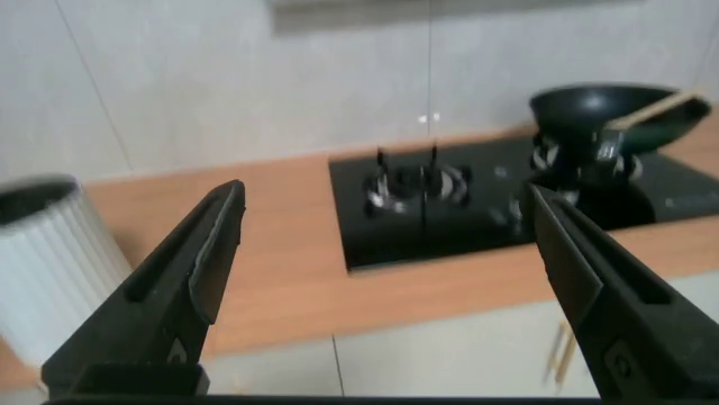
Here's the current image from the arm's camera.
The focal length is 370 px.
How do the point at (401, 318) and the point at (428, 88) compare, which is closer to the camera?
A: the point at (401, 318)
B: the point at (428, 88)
A
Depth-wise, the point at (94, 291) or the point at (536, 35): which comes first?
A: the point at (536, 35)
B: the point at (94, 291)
B
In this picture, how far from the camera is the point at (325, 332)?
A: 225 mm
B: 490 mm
B
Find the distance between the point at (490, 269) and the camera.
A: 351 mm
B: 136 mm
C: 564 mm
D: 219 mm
C
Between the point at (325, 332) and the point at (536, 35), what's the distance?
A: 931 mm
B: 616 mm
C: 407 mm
A
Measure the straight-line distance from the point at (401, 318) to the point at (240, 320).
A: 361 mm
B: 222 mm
B
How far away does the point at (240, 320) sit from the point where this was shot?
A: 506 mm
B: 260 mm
A
